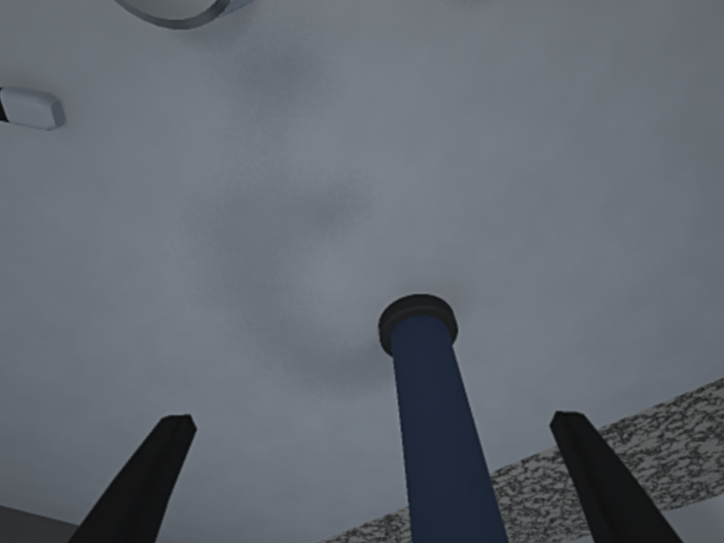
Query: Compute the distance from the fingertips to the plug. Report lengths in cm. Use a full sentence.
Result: The plug sits 35.3 centimeters from the gripper's fingertips.
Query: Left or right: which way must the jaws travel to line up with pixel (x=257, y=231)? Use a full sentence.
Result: Compared with the jaws, pixel (x=257, y=231) is off to the left.
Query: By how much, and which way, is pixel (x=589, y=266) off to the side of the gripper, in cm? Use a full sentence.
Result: Laterally, pixel (x=589, y=266) lies away from the gripper tips by 23.3 centimeters to the right.
